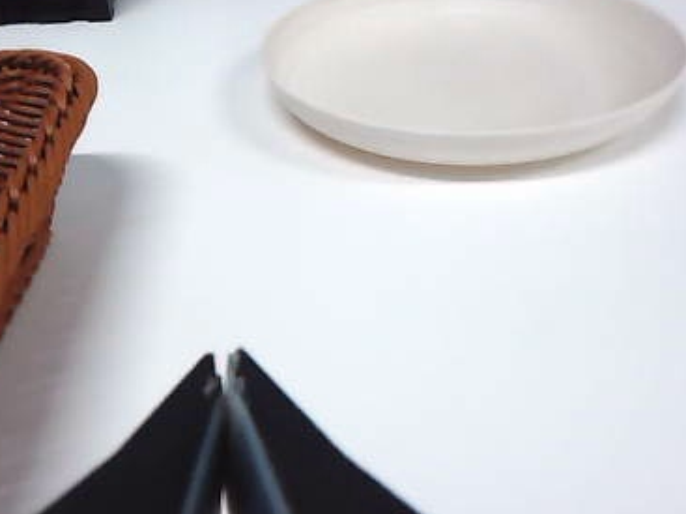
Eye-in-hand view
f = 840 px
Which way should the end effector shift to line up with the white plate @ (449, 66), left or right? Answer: Right, as far as I can tell.
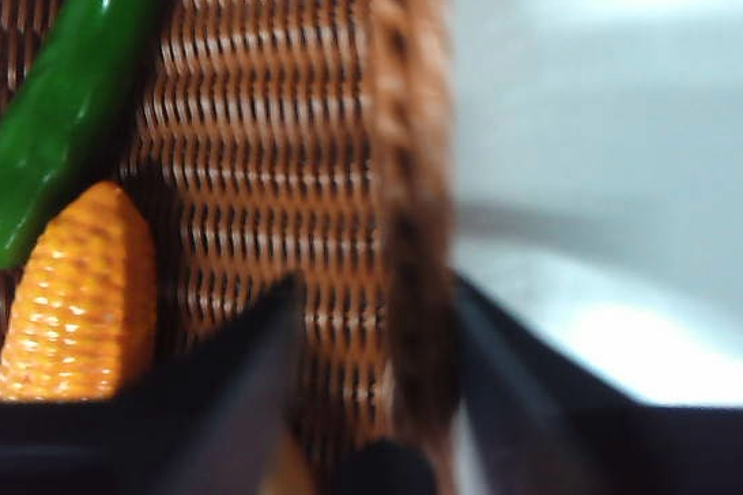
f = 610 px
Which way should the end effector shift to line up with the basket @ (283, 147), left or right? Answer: Left, as far as I can tell.
